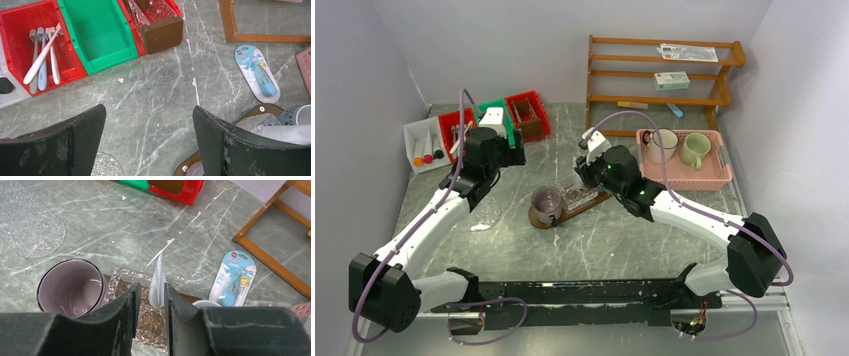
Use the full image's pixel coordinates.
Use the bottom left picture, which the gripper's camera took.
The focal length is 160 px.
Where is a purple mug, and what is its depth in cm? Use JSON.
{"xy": [69, 287], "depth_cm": 27.9}
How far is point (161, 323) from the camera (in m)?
0.216
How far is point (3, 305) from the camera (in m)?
0.311
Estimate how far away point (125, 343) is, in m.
0.087
